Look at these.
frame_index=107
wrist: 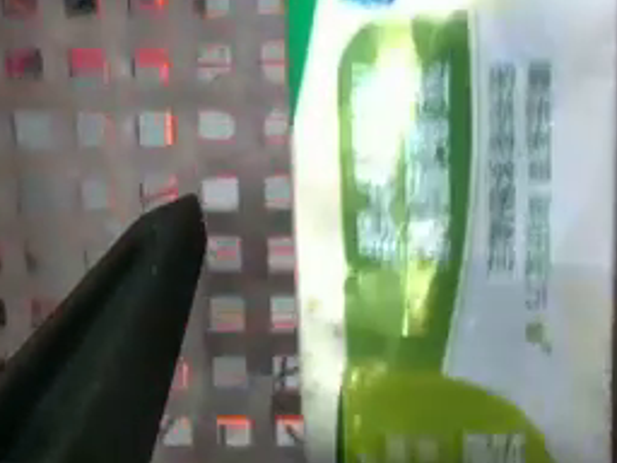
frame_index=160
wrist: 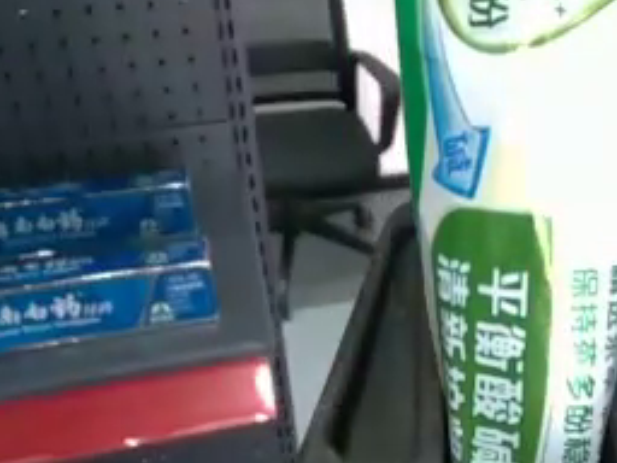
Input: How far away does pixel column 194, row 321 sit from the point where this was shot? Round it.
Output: 56 cm
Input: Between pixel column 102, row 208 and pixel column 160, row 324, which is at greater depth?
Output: Pixel column 102, row 208
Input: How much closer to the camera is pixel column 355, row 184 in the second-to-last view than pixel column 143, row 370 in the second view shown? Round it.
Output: 44 cm
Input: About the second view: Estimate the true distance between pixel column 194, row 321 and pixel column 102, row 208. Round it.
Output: 16 cm
